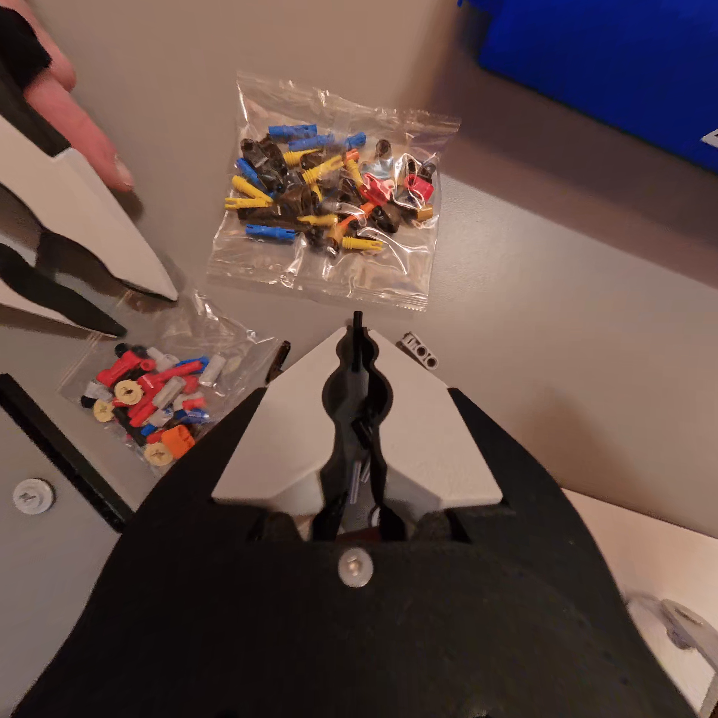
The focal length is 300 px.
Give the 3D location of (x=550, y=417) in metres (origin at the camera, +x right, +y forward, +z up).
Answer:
(0.109, 0.171, -0.033)

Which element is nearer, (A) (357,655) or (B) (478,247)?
(A) (357,655)

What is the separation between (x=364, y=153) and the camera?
150mm

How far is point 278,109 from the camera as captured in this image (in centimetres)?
15.1

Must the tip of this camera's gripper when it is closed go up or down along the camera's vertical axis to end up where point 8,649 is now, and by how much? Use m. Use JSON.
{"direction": "down", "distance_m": 0.174}

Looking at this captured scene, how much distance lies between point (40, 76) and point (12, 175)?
41 mm

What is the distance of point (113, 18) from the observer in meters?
0.148

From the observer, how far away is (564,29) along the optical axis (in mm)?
124

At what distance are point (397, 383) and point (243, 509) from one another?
0.055 m

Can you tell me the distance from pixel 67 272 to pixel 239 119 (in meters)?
0.118

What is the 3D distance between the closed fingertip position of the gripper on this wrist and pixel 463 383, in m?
0.066

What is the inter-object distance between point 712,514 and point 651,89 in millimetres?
230

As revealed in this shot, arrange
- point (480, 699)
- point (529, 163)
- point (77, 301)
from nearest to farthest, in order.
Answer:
point (480, 699)
point (77, 301)
point (529, 163)

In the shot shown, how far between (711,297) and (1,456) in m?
0.397

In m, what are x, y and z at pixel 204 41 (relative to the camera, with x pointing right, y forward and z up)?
(-0.077, 0.150, 0.158)

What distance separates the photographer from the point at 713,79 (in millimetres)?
121

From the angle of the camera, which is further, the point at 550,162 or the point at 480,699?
the point at 550,162

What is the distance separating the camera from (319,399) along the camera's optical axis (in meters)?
0.089

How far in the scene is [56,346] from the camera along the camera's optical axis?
15.7 centimetres

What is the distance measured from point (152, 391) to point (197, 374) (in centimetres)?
2.2

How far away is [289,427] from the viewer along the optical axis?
80mm

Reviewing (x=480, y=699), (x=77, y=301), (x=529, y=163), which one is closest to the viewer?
(x=480, y=699)

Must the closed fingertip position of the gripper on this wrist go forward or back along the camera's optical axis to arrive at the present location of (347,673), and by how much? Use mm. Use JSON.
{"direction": "back", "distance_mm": 113}

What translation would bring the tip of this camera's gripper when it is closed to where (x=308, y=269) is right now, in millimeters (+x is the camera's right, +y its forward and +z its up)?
(-27, 4, 32)

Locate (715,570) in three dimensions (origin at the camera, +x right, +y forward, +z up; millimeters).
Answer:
(208, 176, -123)

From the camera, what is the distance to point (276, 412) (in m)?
0.085
